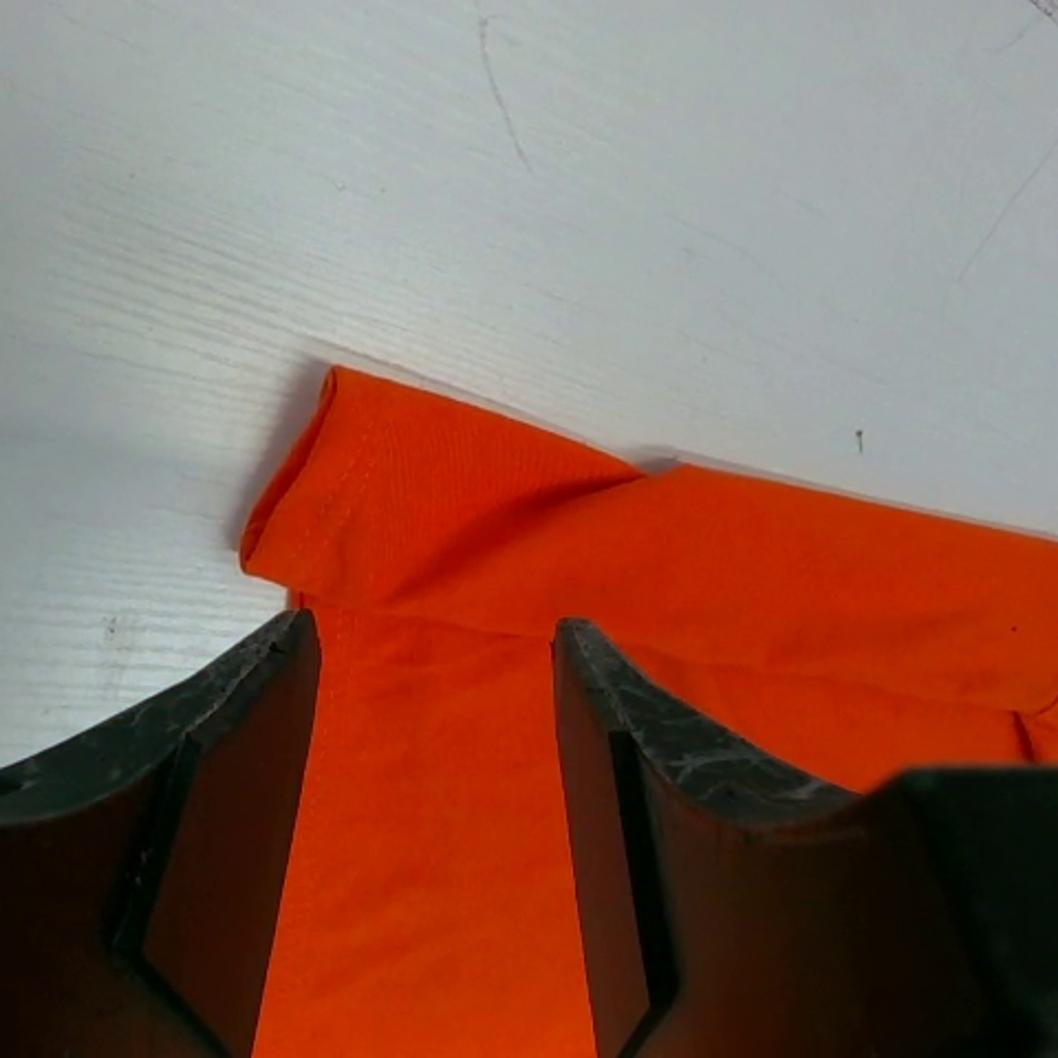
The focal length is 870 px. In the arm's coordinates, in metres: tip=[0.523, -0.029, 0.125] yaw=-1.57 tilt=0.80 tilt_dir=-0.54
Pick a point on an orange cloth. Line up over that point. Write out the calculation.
Orange cloth: pixel (871, 640)
Spot straight below the gripper: (279, 532)
Offset right in the image ≈ 0.246 m
Offset up in the image ≈ -0.070 m
Image right, in the arm's axes = (cos(yaw), sin(yaw)) = (cos(-1.57), sin(-1.57)) = (0.001, -1.000)
Image up, in the arm's axes = (-sin(yaw), cos(yaw)) = (1.000, 0.001)
Move = offset right * image right + offset up * image up = 0.246 * (0.001, -1.000) + (-0.070) * (1.000, 0.001) = (-0.070, -0.246) m
New position = tip + move = (0.523, -0.029) + (-0.070, -0.246) = (0.453, -0.275) m
Distance to move = sqrt((-0.070)^2 + (-0.246)^2) = 0.256 m
Already lined up (within 0.02 m)? 0.256 >= 0.02, so no
